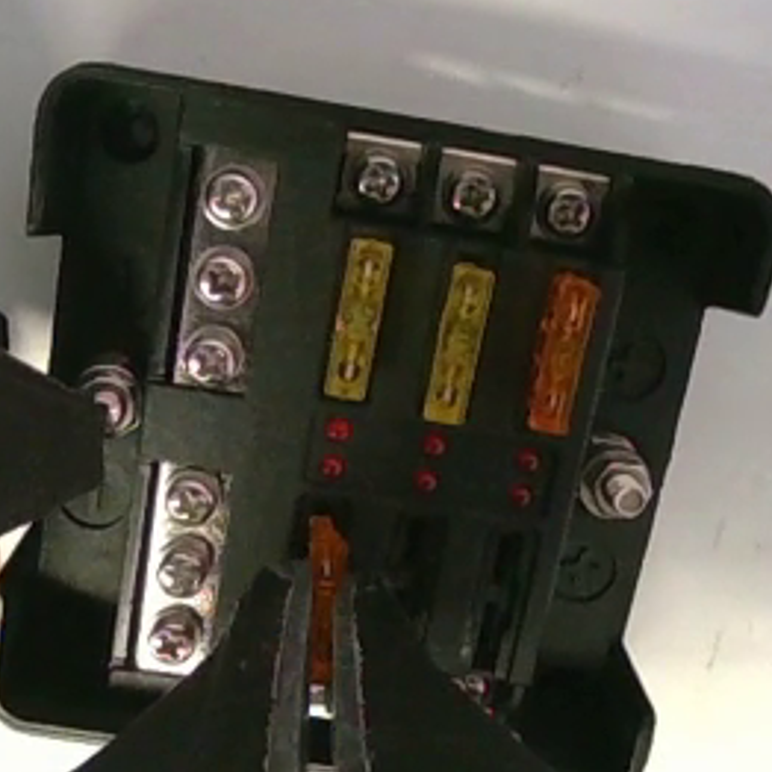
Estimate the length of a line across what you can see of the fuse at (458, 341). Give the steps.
True size ≈ 2.0 cm
Endpoints: (441, 423), (475, 265)
Size in the image = √((475 - 441)² + (423 - 265)²) = 162 px
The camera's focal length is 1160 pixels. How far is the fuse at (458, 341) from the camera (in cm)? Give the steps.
Depth = focal length × true size / size in the image = 1160 × 2.0 / 162 = 14.3 cm
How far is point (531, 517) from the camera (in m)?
0.151
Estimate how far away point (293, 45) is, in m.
0.160
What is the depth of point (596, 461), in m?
0.154
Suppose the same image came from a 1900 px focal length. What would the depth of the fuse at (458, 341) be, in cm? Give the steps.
Depth = focal length × true size / size in the image = 1900 × 2.0 / 162 = 23.5 cm
